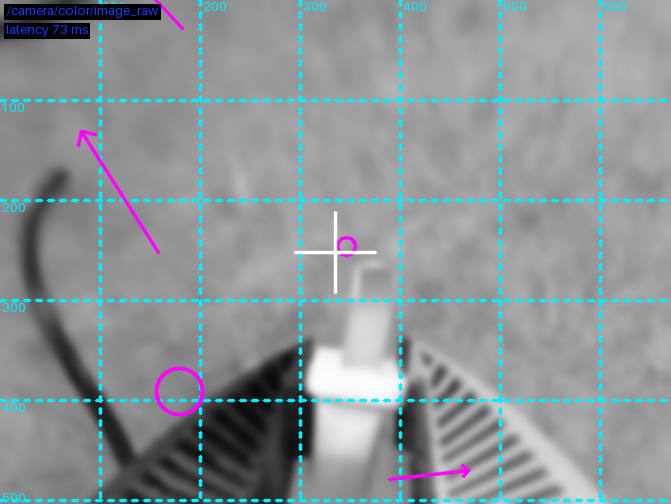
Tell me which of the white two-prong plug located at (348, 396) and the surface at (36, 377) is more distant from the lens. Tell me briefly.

The surface at (36, 377) is further.

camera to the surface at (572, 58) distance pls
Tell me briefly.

I'd estimate 8.0 inches.

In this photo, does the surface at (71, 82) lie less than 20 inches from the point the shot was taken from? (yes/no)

yes

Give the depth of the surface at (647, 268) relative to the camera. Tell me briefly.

That's 7.4 inches.

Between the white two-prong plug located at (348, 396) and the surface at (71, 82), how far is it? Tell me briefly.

~6.4 inches

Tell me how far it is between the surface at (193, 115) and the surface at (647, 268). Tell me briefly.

About 5.3 inches apart.

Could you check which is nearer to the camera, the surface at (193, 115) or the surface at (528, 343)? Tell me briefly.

I'd say the surface at (528, 343).

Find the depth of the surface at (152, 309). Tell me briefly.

I'd estimate 8.2 inches.

